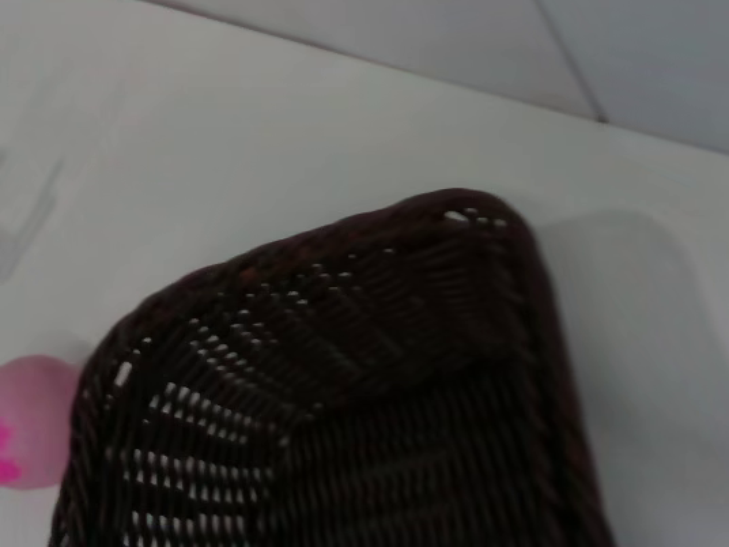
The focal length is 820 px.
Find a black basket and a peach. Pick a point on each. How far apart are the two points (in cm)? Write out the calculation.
Black basket: pixel (342, 399), depth: about 40.1 cm
Peach: pixel (30, 417), depth: about 41.4 cm
Gap in the image plane: about 15.7 cm
Depth gap = 41.4 - 40.1 = 1.3 cm
Straight-line distance = sqrt(gap in the image plane^2 + depth gap^2) = sqrt(15.7^2 + 1.3^2) = 15.8 cm
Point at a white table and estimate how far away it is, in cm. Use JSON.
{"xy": [274, 154], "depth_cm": 49.7}
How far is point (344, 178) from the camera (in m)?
0.464
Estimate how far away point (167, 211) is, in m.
0.515
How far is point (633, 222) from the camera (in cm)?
38.1
